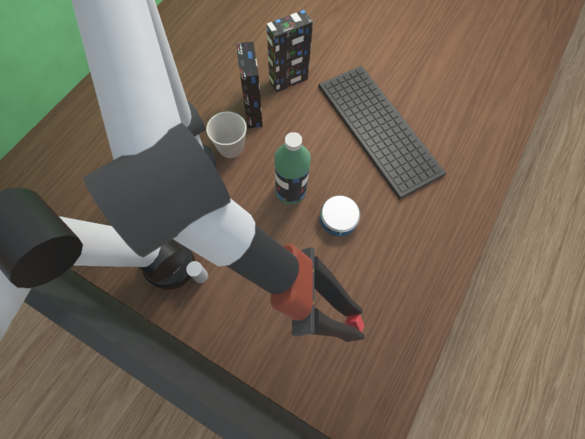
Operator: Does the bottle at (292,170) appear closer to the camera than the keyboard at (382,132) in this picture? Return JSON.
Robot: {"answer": true}
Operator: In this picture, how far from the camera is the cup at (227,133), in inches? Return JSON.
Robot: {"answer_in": 34.5}
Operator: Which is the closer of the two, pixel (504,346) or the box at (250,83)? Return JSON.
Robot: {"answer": "box at (250,83)"}
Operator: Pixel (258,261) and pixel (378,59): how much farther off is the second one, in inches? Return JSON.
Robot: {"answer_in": 27.4}
